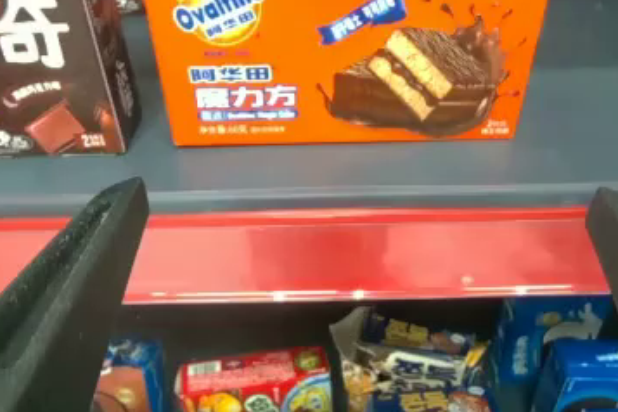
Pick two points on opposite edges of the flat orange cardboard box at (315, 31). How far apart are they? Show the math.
True span ≈ 17.3 cm
Edge pixels: (151, 31), (539, 31)
Span in the image = 539 − 151 = 388 px
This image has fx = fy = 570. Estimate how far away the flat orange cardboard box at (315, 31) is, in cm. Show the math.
Depth = focal length × true span / span in the image = 570 × 17.3 / 388 = 25.4 cm
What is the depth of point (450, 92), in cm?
27.2
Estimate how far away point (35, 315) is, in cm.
9.0
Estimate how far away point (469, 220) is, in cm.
25.9
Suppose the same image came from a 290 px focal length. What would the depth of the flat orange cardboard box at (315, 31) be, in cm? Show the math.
Depth = focal length × true span / span in the image = 290 × 17.3 / 388 = 12.9 cm
